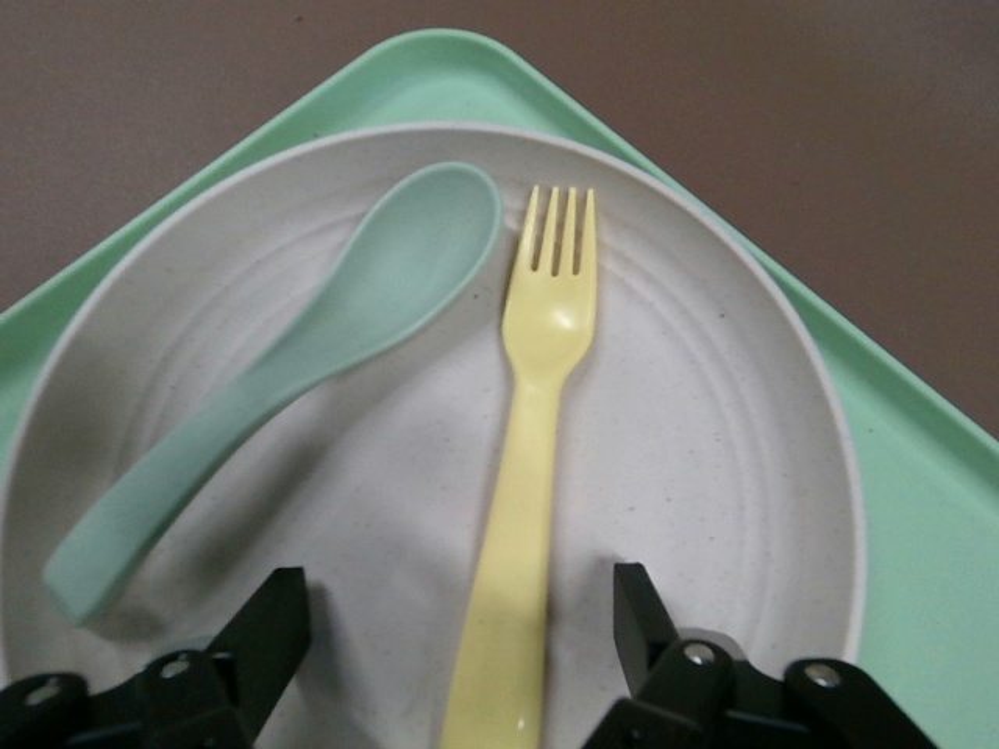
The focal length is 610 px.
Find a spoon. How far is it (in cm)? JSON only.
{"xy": [428, 234], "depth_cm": 16.7}
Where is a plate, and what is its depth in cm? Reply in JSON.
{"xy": [706, 472], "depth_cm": 16.0}
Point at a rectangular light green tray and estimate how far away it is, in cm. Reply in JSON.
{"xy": [927, 461], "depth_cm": 16.8}
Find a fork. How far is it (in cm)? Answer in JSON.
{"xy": [497, 685], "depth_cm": 13.9}
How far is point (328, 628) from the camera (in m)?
0.15
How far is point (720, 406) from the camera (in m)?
0.16
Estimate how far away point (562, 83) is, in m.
0.21
